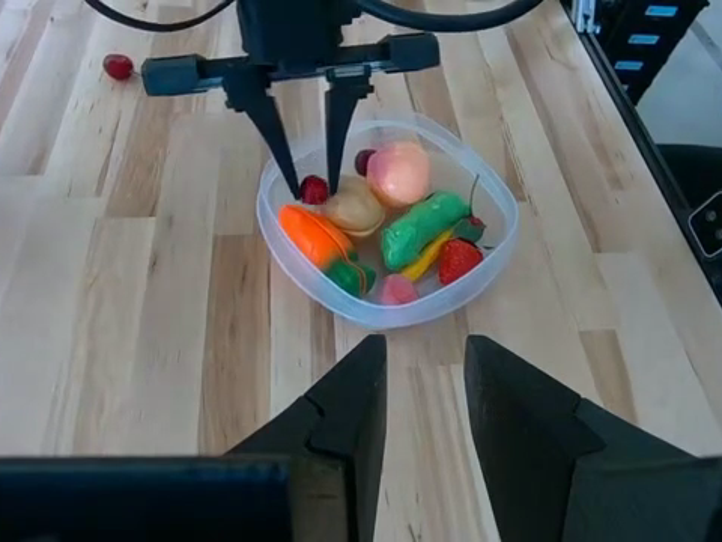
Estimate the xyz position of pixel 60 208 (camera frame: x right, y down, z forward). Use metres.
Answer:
(-0.231, -0.048, 0.388)

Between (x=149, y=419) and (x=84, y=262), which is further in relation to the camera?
(x=84, y=262)

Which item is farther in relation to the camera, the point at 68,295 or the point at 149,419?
the point at 68,295

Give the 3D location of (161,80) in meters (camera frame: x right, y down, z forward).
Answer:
(-0.116, -0.111, 0.291)

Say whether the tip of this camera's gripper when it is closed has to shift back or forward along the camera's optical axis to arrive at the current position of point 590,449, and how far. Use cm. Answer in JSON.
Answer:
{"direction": "back", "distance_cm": 5.0}

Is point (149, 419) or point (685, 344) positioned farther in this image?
point (685, 344)

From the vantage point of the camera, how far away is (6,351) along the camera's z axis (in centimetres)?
32.4

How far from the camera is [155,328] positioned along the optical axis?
0.339 metres

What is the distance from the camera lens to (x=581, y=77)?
547 millimetres

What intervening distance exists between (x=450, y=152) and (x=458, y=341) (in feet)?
0.509

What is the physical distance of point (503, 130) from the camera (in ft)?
1.585

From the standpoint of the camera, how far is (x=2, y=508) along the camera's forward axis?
38 mm

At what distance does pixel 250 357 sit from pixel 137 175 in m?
0.192

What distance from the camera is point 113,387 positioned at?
1.036 ft

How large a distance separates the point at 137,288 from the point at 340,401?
322 mm

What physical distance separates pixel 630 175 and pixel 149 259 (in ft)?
1.445

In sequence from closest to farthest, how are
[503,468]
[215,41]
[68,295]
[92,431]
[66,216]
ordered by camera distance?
[503,468], [92,431], [68,295], [66,216], [215,41]

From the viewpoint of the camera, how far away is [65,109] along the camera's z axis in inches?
17.62

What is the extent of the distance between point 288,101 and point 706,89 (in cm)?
227.8

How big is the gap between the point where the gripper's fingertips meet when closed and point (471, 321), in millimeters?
263

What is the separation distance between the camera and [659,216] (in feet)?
1.431

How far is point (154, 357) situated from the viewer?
0.329 metres

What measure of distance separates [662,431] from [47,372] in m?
0.412

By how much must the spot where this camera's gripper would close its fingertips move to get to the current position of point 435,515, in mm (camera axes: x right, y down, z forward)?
(28, 127, 179)

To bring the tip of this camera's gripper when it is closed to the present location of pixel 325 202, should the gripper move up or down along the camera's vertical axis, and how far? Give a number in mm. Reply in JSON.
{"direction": "up", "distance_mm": 70}

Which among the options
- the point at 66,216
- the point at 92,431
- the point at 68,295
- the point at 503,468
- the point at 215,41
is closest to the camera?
the point at 503,468

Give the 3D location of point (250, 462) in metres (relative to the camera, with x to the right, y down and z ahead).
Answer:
(-0.008, 0.014, 0.036)
